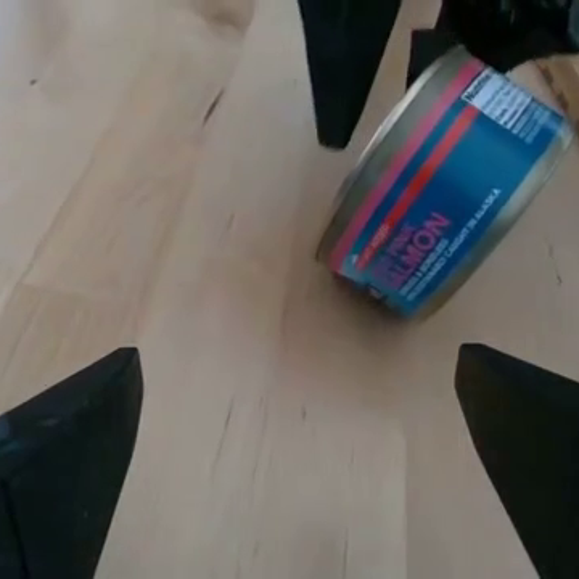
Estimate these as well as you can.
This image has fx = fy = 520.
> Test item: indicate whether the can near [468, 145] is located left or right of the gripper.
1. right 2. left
1
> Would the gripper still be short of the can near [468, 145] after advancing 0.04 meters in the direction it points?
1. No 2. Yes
2
